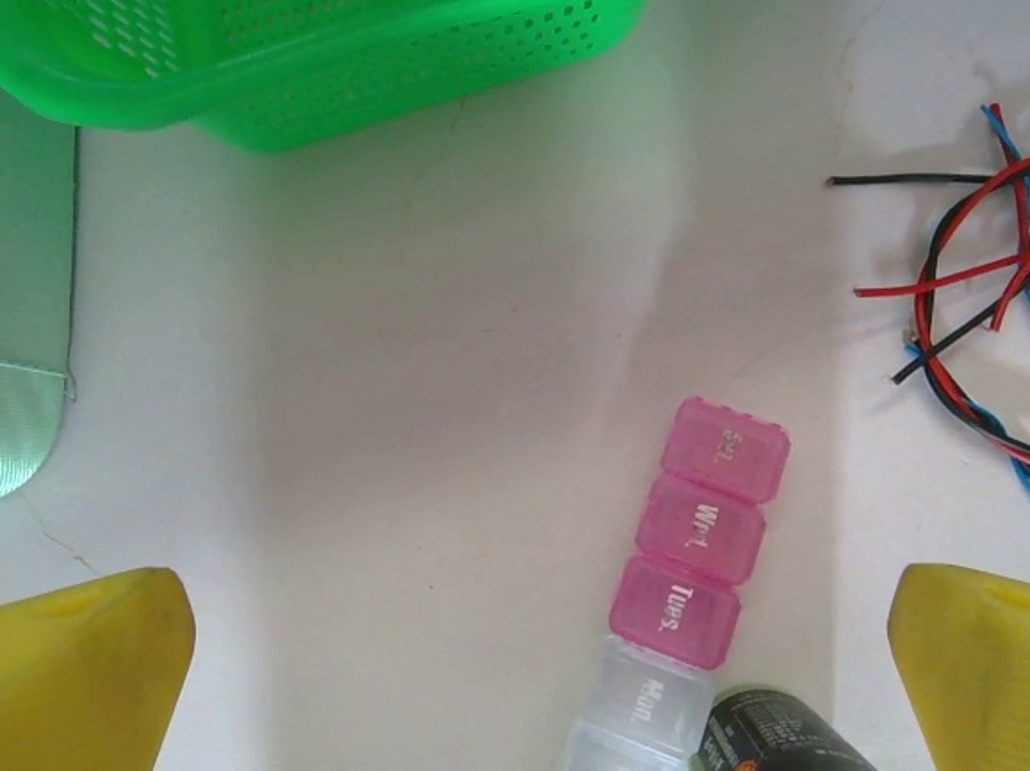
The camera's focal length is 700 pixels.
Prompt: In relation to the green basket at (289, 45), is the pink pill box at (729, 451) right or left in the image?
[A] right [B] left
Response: A

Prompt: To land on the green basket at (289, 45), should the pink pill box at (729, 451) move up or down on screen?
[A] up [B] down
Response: A

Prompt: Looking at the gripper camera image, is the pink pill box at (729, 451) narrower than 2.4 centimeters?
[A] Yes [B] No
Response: B

